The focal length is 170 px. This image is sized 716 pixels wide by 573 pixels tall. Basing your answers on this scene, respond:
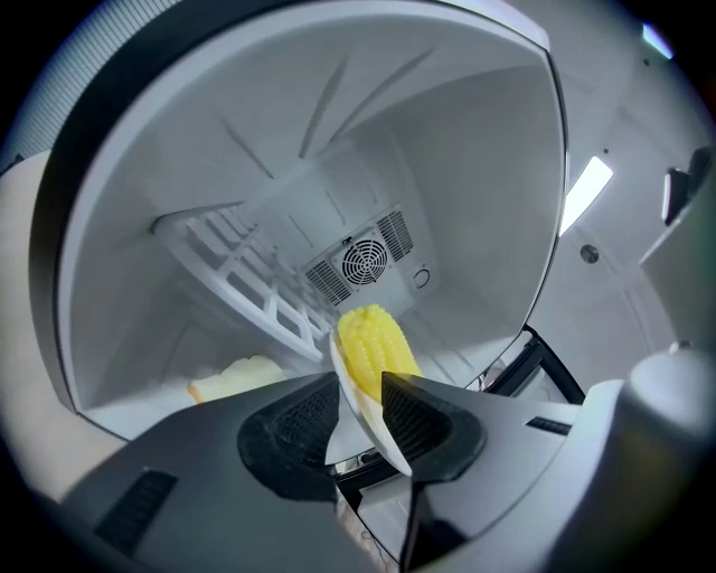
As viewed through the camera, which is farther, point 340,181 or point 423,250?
point 423,250

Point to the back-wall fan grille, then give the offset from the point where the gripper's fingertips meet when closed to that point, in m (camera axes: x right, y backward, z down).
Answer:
(366, 265), offset (0.003, -0.163, -0.088)

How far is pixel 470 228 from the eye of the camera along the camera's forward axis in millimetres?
202

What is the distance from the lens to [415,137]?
0.162m

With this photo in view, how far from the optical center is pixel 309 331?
0.125 metres

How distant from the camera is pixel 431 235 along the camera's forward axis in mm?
293

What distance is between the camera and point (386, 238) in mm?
271

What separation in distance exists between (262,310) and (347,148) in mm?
215

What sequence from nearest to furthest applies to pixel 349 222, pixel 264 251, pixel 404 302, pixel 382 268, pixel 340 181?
pixel 264 251 < pixel 340 181 < pixel 349 222 < pixel 382 268 < pixel 404 302

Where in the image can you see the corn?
(375, 341)

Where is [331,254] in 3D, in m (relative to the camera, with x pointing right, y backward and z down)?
(-0.042, -0.249, -0.049)

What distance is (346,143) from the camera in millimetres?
175

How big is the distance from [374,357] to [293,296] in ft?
0.277

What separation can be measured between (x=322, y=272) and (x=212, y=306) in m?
0.179

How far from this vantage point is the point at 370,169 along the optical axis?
20.5 cm

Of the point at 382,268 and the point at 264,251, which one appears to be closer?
the point at 264,251

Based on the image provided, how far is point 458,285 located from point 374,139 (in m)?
0.302

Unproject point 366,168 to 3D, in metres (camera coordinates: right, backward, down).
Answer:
(0.009, -0.202, -0.162)

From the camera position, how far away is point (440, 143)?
0.471 ft
